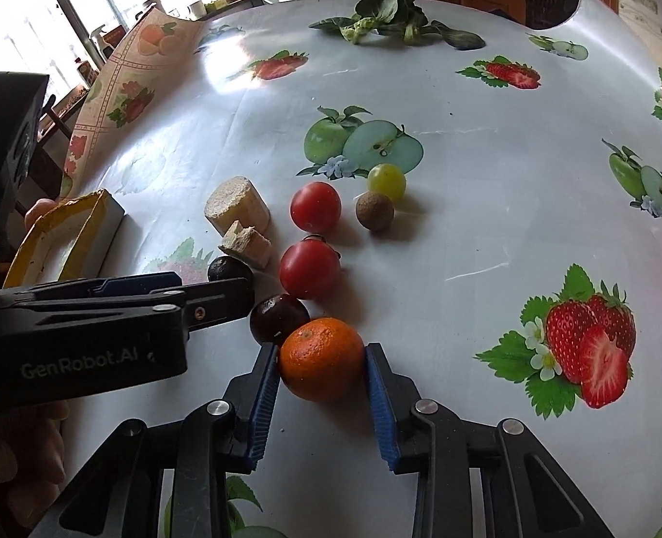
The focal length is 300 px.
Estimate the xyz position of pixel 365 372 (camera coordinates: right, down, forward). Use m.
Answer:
(0.014, 0.040, 0.111)

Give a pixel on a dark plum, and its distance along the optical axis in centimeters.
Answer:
(277, 317), 13.0 centimeters

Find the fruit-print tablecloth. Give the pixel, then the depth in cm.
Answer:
[481, 242], 14.6 cm

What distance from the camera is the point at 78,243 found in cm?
19.0

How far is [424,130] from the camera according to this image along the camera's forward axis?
0.20 meters

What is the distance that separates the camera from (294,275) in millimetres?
139

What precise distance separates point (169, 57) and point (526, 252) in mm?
555

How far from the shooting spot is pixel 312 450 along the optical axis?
11.1cm

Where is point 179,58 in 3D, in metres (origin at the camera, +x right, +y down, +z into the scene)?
(-0.244, -0.350, 0.353)

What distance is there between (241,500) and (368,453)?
64 mm

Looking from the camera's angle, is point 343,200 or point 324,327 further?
point 343,200

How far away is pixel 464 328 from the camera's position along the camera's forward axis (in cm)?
12.5

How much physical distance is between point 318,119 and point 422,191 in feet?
0.37

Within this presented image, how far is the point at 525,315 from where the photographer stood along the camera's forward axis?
0.12m

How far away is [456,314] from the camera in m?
0.13

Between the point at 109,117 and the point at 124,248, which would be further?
the point at 109,117

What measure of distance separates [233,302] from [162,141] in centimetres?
27.0

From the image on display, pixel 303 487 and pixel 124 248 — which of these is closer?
pixel 303 487

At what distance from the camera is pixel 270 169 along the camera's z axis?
21.8cm
